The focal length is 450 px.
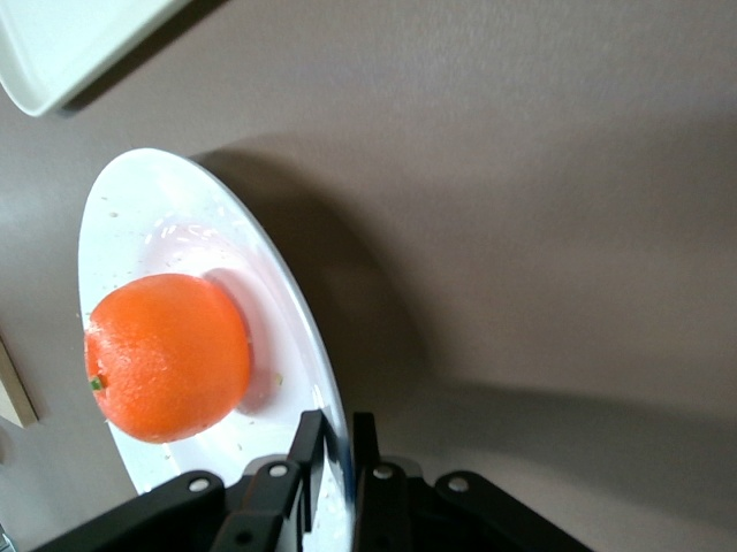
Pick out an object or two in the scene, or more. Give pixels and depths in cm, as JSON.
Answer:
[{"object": "orange", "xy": [167, 357], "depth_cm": 16.9}, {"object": "plate", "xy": [150, 219], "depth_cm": 20.3}]

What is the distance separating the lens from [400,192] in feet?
0.505

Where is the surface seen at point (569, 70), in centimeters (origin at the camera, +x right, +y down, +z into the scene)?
(5.1, -5.4, 11.4)

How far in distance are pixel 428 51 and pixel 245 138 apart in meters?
0.088

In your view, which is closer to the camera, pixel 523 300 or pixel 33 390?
pixel 523 300

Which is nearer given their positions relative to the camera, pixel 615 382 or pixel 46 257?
pixel 615 382

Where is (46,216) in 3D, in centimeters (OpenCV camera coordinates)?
(-24.0, -4.5, 32.6)

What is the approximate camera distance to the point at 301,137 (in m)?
0.170

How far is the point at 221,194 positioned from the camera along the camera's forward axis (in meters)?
0.145

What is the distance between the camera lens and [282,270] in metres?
0.132

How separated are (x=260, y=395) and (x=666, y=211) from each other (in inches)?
6.90

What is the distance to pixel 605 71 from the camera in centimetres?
11.0

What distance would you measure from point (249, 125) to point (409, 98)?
0.075 m

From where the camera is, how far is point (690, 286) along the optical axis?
115 mm

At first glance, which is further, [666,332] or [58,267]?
[58,267]

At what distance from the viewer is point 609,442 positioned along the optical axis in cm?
14.2

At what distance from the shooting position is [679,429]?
128 mm

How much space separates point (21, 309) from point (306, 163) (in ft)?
1.380
